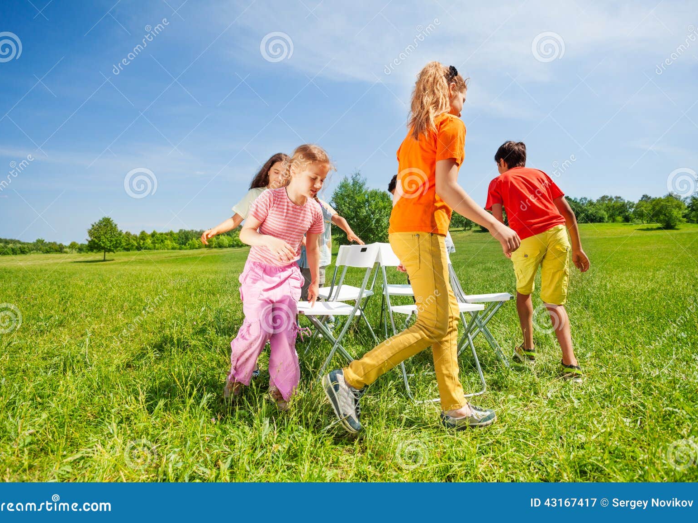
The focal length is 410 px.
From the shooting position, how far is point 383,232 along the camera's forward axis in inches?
1571

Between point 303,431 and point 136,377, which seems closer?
point 303,431

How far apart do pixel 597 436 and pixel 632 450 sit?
19 centimetres

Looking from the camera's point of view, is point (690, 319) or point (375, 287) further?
point (375, 287)

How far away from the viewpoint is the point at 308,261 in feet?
9.56

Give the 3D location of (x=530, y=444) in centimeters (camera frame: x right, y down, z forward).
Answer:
(99, 99, 226)

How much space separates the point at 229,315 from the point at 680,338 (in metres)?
4.58

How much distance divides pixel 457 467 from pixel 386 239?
37.4m

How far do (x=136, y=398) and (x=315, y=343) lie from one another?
165 centimetres

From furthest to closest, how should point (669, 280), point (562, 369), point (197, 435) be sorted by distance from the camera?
point (669, 280) → point (562, 369) → point (197, 435)

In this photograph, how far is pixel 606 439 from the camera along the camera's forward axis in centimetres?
223

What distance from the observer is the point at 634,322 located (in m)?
4.52

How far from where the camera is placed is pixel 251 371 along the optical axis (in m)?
2.58

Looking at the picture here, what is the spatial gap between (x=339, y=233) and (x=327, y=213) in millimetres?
30063

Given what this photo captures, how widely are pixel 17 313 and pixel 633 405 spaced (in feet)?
21.4

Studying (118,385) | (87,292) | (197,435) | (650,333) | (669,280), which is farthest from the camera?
(669,280)

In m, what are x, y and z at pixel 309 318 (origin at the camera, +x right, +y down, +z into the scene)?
(-0.28, 0.41, 2.98)

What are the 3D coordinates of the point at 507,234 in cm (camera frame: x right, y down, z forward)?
(87, -15, 229)

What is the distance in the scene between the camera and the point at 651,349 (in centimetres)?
359

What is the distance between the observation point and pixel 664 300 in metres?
5.67

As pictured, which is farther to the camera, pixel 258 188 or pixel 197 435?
pixel 258 188

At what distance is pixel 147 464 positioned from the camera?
200 cm

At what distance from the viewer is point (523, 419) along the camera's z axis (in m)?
2.59
